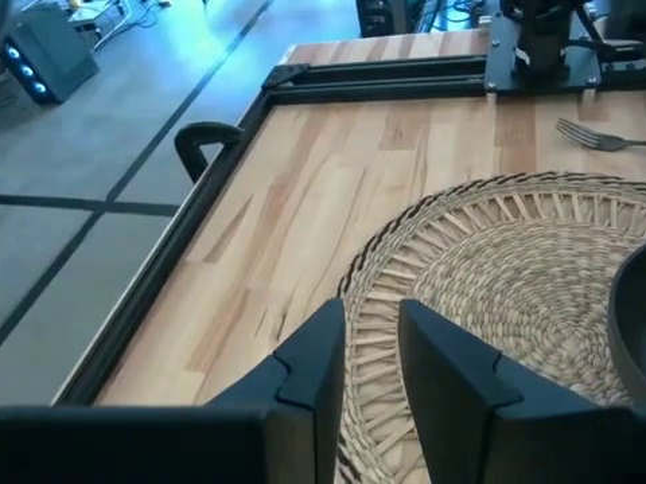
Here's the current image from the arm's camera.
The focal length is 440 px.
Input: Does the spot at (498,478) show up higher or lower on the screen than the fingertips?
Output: Lower
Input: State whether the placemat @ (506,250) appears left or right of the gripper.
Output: Right
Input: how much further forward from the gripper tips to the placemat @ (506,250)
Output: About 267 mm
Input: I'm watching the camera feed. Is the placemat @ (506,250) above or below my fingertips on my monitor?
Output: Above
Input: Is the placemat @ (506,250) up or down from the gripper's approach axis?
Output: Down
